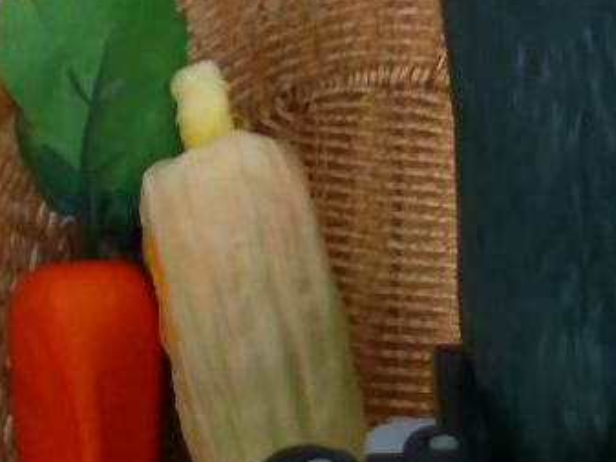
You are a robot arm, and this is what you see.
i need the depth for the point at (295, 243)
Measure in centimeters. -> 31.3 centimeters
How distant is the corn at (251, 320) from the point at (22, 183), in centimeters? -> 8.8 centimeters
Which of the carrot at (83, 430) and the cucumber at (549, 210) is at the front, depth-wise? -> The cucumber
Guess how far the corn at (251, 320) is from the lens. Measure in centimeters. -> 30.4 centimeters
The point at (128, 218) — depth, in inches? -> 13.4 inches
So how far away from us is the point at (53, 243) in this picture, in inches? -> 13.8 inches
